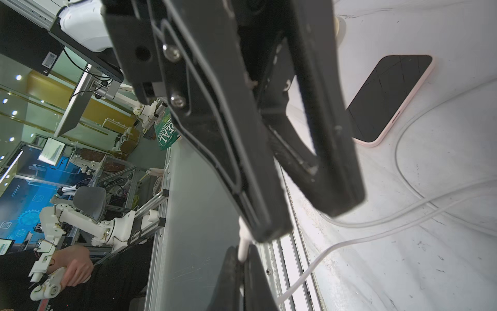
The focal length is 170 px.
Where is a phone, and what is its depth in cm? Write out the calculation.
Position in the image: (396, 79)
Edge pixels: (366, 79), (405, 107)
Apparent size = √((405 − 366)² + (107 − 79)²) = 48 px
True size ≈ 8.2 cm
Distance = focal length × true size ÷ apparent size = 170 × 8.2 ÷ 48 = 29.0 cm
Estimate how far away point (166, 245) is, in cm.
61.0
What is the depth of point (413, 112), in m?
0.257
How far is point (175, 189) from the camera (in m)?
0.707
